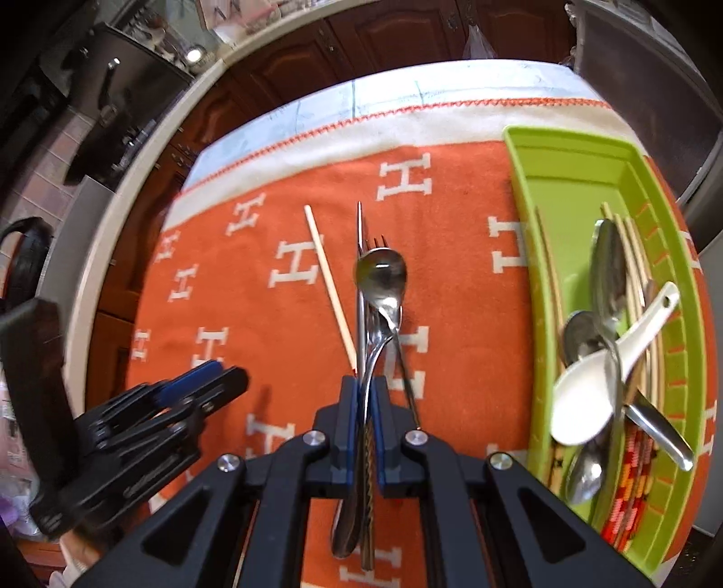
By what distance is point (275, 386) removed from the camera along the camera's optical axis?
0.196m

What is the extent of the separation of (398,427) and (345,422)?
0.71 inches

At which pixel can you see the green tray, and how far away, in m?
(564,149), 0.134 m

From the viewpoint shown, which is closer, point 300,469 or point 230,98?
point 300,469

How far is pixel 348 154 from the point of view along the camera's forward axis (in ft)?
0.791

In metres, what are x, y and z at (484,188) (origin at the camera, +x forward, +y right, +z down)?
(0.181, 0.092, -0.093)

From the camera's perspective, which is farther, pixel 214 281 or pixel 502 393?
pixel 214 281

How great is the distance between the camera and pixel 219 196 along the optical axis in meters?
0.309

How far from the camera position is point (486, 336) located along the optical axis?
154 millimetres

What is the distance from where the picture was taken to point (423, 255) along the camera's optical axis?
0.184 metres

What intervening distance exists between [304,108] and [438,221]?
0.303 metres

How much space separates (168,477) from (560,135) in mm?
300

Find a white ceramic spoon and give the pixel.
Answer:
[601,385]

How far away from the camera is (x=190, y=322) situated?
257 millimetres

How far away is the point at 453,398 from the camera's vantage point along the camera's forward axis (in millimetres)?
151

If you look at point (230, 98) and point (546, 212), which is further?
point (230, 98)

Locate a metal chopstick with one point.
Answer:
[360,253]

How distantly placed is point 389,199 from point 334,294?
0.088 m

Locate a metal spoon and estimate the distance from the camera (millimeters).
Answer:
(381, 271), 135 millimeters

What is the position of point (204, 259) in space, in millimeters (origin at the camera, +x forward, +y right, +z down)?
(278, -182, -59)

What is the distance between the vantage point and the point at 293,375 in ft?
0.635
